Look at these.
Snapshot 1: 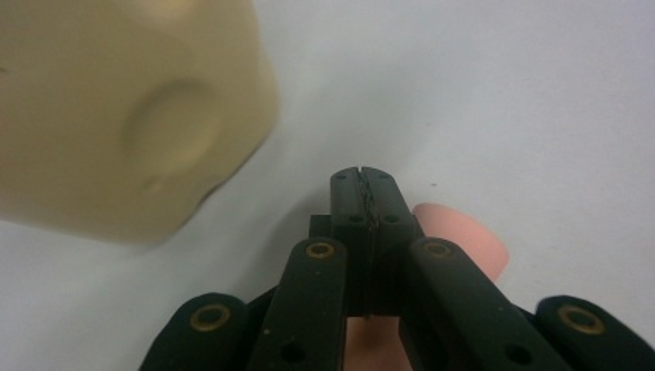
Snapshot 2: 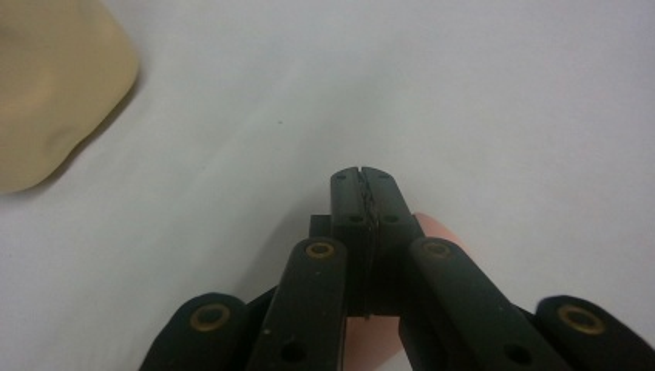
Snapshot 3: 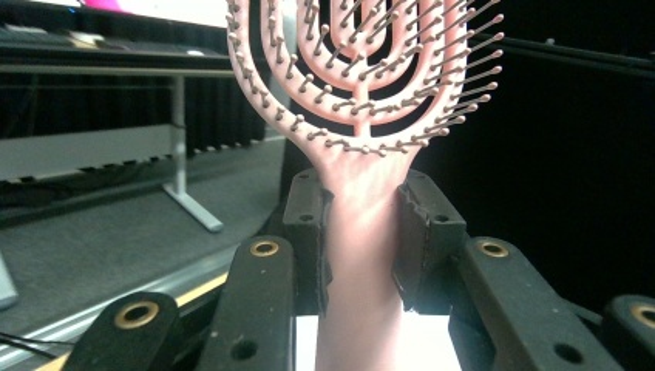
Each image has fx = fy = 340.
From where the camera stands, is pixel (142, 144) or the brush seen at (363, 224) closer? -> the brush seen at (363, 224)
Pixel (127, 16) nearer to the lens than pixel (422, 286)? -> no
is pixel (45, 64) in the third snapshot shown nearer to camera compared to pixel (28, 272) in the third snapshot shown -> yes
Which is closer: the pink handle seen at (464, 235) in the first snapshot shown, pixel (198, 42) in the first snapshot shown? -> pixel (198, 42) in the first snapshot shown
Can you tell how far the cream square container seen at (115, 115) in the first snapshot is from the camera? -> approximately 6.9cm
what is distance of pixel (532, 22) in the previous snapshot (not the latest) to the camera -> approximately 15.2cm
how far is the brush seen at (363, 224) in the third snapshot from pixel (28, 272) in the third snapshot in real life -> approximately 151.5cm
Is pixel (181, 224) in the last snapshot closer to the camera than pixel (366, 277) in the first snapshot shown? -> no
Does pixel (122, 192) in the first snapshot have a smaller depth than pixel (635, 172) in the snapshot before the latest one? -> yes
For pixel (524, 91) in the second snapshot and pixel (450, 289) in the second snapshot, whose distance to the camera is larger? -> pixel (524, 91) in the second snapshot
